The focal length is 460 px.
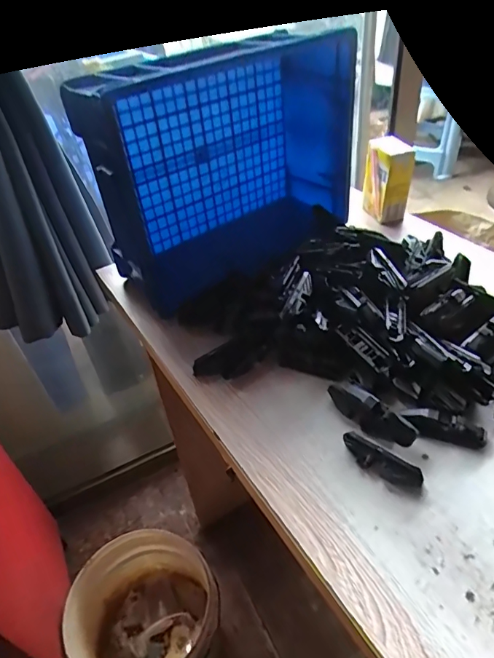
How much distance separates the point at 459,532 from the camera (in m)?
0.359

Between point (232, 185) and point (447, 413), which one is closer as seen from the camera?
point (447, 413)

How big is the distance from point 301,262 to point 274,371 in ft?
0.457

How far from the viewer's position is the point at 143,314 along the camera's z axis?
588mm

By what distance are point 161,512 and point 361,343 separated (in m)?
0.950

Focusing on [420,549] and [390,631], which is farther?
[420,549]

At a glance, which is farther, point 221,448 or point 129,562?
point 129,562

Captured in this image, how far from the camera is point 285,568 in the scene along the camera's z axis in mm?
1037

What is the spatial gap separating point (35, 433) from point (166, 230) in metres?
0.894

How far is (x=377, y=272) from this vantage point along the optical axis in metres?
0.511

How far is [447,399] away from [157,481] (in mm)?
1059

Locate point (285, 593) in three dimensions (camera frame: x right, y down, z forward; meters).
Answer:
(0.086, 0.584, 1.022)

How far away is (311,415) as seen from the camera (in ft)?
1.539

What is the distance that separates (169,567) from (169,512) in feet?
0.747

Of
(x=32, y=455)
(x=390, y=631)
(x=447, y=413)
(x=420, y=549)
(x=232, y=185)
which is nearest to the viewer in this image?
(x=390, y=631)

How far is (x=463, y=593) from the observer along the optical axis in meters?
0.328

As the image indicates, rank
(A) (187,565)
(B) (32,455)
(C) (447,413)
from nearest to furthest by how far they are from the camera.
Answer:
(C) (447,413), (A) (187,565), (B) (32,455)

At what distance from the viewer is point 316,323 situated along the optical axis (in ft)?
1.554

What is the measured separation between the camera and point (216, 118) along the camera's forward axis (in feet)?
2.138

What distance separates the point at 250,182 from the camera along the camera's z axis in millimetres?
736

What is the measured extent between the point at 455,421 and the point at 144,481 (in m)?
1.073

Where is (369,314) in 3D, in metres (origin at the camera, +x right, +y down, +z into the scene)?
(0.127, -0.016, 0.483)

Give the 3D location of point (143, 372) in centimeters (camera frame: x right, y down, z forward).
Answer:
(-29.1, 12.2, 131.0)
